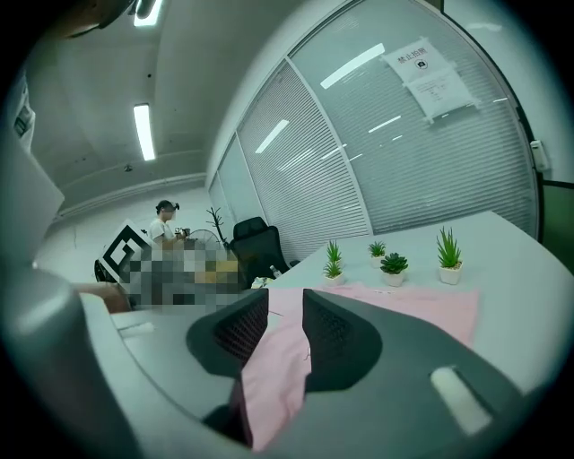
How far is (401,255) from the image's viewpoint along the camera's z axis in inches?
16.01

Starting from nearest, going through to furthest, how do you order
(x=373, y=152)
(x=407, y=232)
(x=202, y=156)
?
(x=407, y=232)
(x=373, y=152)
(x=202, y=156)

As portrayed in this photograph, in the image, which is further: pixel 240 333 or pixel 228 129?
pixel 228 129

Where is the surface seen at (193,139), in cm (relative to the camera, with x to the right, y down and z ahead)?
(-187.6, -169.5, 213.0)

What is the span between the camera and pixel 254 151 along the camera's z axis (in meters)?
1.435

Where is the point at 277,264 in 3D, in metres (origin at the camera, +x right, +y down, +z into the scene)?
(-0.098, 0.404, 1.338)

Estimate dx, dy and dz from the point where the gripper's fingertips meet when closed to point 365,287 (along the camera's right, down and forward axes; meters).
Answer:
(0.239, 0.134, 0.242)

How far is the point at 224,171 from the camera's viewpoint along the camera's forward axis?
7.148ft

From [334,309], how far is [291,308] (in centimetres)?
38.1

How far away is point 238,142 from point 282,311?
1.956 meters

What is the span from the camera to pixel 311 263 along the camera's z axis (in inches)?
28.18

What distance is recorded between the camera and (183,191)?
9.508 feet

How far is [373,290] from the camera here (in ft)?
1.053

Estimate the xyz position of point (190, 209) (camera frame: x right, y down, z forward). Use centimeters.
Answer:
(-240.8, -36.9, 296.0)

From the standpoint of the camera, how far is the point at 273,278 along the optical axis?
1.308 metres

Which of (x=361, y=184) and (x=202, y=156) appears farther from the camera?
(x=202, y=156)

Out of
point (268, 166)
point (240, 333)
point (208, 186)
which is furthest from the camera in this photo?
point (208, 186)

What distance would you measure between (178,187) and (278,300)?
379.4 centimetres

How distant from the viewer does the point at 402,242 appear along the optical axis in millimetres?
492

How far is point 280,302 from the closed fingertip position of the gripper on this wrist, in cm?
40.4

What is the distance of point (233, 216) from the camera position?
2397mm

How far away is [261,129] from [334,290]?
1538 mm

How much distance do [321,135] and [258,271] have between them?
130.0 cm

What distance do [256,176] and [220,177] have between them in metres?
1.316

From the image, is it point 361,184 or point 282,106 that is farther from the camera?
point 282,106

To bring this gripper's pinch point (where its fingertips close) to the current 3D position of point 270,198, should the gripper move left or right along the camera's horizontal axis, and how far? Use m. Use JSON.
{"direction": "left", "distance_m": 0.177}

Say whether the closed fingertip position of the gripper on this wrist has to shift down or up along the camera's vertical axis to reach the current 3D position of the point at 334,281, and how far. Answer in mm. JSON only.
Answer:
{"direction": "down", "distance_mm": 128}
